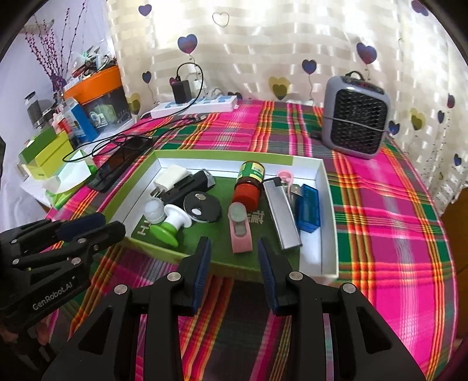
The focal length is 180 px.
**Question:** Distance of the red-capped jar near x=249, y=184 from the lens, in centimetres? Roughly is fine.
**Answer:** 19 cm from the camera.

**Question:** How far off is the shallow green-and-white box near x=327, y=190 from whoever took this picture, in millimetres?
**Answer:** It's 168 mm away.

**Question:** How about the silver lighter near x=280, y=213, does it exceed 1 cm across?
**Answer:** yes

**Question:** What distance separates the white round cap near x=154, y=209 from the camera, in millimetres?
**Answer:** About 189 mm from the camera.

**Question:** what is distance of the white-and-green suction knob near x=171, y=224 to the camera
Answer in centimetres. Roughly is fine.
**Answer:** I'd estimate 17 cm.

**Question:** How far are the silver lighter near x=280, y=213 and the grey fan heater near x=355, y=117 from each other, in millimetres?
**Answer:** roughly 201 mm

